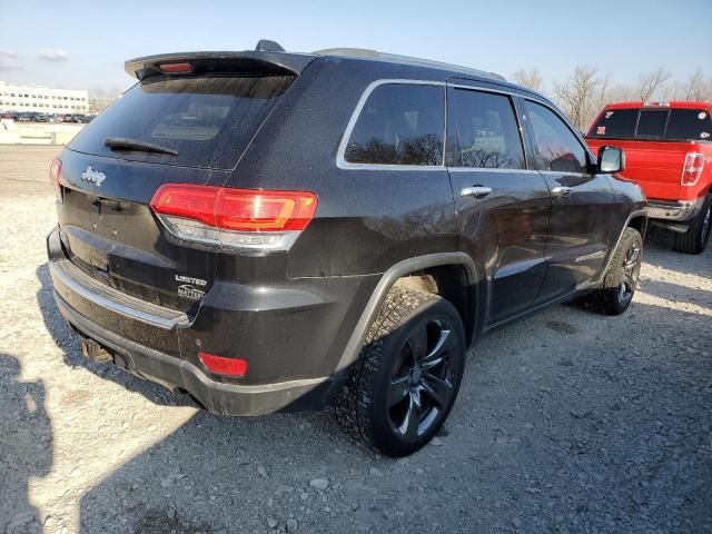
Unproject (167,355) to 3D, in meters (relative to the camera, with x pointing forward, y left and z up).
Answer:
(2.23, 0.77, -0.36)

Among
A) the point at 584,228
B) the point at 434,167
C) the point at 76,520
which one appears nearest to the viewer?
the point at 76,520

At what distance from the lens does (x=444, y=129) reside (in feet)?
9.21

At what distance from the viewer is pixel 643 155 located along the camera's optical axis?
693 cm

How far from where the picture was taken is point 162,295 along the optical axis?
2236mm

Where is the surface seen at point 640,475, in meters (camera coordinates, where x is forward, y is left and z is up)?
(2.70, -1.41, -1.03)

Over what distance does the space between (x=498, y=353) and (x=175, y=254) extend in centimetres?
270

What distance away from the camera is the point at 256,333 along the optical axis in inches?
80.4

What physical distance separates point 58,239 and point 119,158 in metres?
0.89

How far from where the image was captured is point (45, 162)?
1633 centimetres

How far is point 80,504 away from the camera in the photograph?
2289 mm

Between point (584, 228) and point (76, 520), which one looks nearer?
point (76, 520)

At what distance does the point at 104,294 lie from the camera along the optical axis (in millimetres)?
2461

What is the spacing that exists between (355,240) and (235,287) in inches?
20.8

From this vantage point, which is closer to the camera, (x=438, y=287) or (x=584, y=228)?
(x=438, y=287)

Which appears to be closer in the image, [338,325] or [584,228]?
[338,325]

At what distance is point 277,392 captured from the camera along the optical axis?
2.19m

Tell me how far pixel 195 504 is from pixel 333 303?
1070 millimetres

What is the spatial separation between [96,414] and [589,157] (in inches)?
150

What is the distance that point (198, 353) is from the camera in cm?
214

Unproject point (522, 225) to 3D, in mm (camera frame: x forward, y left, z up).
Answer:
(3273, -1000, 251)

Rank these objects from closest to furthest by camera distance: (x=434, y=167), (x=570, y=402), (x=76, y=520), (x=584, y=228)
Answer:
1. (x=76, y=520)
2. (x=434, y=167)
3. (x=570, y=402)
4. (x=584, y=228)

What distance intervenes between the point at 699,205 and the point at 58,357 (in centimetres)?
727
